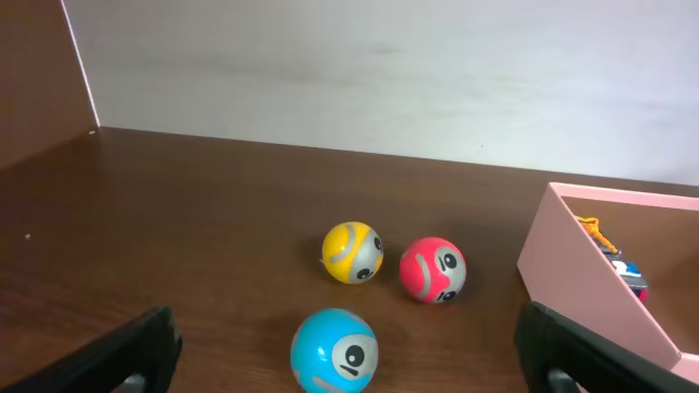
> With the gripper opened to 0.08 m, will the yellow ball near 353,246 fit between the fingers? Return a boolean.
True
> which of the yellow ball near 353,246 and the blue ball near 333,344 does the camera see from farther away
yellow ball
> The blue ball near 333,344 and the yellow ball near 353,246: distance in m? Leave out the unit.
0.112
